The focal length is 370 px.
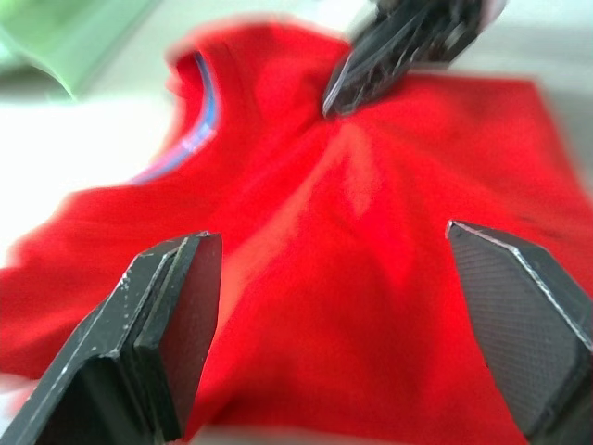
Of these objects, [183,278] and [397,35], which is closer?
[183,278]

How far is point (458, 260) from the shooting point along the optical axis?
0.097 meters

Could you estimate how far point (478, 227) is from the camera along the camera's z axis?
0.091 meters

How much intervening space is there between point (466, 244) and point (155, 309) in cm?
7.4

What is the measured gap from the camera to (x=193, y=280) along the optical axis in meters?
0.072

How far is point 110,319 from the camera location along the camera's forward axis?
0.194ft

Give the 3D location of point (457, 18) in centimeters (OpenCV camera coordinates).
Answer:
(7.3, -9.2, 16.3)

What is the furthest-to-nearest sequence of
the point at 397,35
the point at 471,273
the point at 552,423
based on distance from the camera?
the point at 397,35
the point at 471,273
the point at 552,423

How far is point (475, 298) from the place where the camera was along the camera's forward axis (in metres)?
0.087

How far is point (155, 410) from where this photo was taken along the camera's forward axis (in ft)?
0.205

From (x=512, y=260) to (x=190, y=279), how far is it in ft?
0.208

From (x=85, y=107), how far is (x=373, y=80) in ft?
0.610

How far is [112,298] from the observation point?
0.063 meters

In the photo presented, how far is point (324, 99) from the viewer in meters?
0.188

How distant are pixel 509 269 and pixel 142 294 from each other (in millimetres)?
70

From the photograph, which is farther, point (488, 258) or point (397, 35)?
point (397, 35)

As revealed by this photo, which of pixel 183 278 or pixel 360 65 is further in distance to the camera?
pixel 360 65

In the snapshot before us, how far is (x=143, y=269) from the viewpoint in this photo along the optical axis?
69mm

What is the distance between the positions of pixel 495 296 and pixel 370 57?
0.429 ft

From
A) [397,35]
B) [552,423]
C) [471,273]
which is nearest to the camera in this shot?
[552,423]

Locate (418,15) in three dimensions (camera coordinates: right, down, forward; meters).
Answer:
(0.055, -0.094, 0.164)

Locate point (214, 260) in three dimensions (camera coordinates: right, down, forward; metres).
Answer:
(-0.020, 0.010, 0.091)
